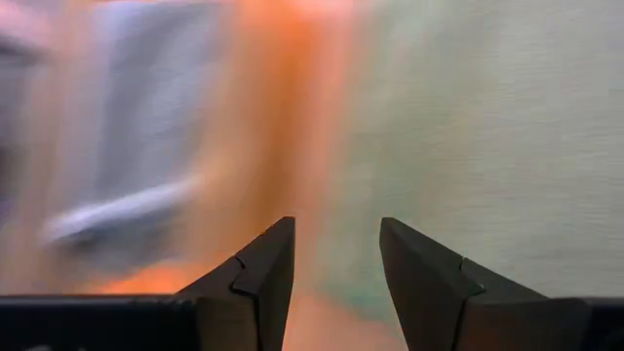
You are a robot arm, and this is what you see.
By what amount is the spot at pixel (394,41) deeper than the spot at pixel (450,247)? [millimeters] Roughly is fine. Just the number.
25
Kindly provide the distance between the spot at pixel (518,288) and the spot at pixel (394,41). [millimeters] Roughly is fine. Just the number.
127
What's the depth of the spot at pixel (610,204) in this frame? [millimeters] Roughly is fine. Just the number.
106
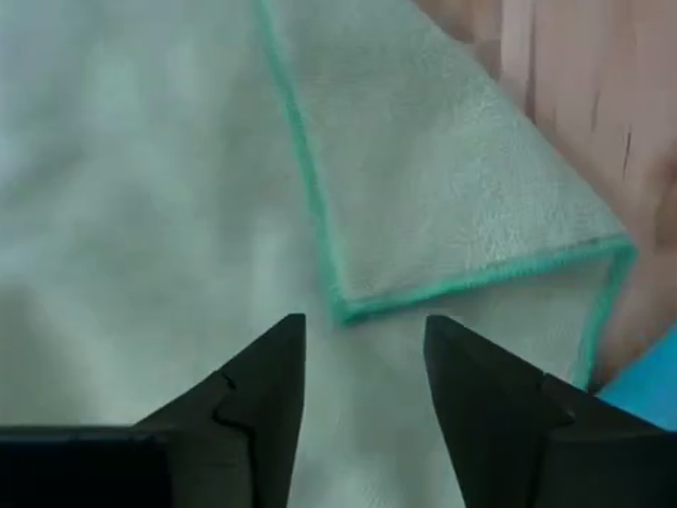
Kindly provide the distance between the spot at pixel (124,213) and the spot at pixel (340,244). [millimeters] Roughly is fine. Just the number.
89
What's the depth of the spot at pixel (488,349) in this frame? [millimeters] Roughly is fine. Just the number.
86
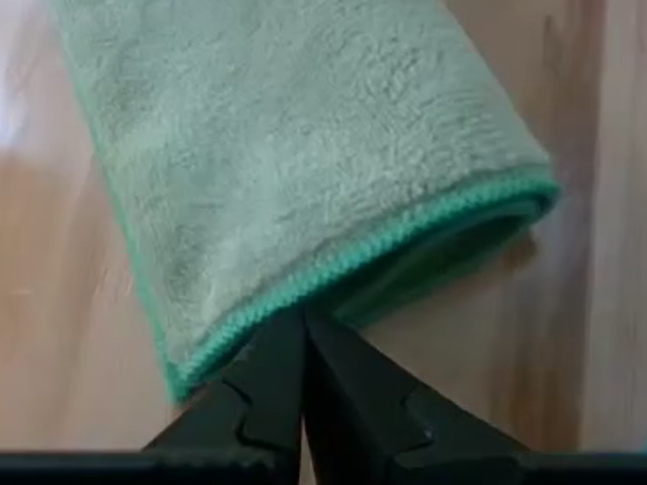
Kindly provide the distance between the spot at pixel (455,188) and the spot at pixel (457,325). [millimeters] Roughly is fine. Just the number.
35
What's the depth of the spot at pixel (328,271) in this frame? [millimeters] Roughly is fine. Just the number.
109
